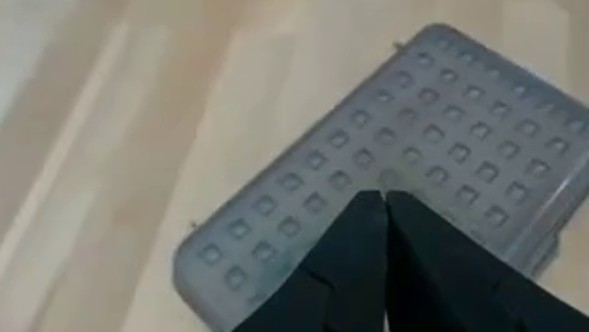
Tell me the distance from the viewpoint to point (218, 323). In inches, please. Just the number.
10.9
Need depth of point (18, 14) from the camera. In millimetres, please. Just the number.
488
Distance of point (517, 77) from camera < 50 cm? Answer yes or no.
yes
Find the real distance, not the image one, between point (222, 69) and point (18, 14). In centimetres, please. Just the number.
18.3
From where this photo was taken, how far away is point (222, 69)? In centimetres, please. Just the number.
43.3
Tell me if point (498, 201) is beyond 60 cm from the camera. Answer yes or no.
no
